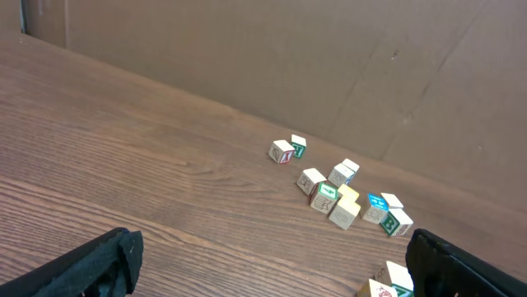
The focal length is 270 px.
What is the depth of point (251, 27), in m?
0.559
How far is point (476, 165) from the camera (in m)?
0.642
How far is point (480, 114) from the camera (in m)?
0.585
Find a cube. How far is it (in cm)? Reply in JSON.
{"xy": [281, 152], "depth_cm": 46.8}
